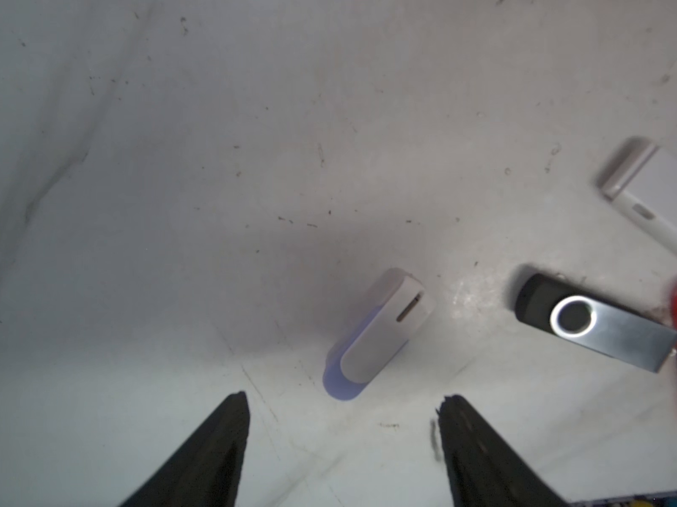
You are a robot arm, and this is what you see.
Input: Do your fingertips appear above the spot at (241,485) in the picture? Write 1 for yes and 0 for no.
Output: 1
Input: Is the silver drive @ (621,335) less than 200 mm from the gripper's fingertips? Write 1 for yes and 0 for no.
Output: 1
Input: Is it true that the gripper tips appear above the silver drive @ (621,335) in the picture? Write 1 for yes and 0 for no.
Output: 0
